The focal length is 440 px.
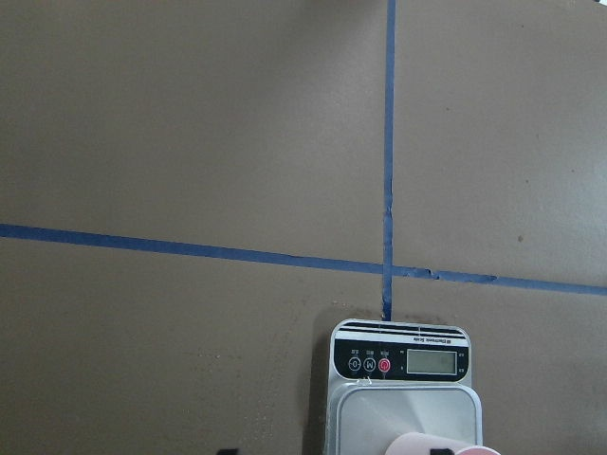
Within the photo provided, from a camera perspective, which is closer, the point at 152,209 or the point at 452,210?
the point at 152,209

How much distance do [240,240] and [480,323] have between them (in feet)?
0.87

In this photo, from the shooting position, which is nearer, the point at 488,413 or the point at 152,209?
the point at 152,209

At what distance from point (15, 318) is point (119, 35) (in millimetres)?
251

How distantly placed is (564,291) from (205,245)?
409 millimetres

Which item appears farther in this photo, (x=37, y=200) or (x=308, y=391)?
(x=308, y=391)

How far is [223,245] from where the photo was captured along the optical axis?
388 millimetres

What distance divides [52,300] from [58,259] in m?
0.03

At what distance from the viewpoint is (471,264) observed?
18.51 inches

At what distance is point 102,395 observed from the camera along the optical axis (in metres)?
0.34

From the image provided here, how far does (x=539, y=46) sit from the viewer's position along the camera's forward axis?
55.4 centimetres

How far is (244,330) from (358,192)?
0.566 ft

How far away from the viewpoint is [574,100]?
0.56 meters

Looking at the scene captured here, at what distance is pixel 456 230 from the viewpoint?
471 mm

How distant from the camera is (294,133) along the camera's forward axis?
42.7 centimetres

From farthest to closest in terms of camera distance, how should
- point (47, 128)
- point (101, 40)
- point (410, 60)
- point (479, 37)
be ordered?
point (479, 37) > point (410, 60) > point (101, 40) > point (47, 128)

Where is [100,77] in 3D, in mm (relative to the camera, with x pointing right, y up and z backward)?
(-174, 131, -376)

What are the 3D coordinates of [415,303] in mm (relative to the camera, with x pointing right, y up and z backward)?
(112, -74, -441)

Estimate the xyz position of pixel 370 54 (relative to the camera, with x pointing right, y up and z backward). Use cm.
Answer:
(7.1, 18.7, -46.9)

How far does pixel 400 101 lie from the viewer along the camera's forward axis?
0.47 meters

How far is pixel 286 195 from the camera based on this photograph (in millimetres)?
414

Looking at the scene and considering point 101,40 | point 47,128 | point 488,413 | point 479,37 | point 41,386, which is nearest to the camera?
point 41,386

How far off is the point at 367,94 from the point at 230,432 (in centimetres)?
34.8
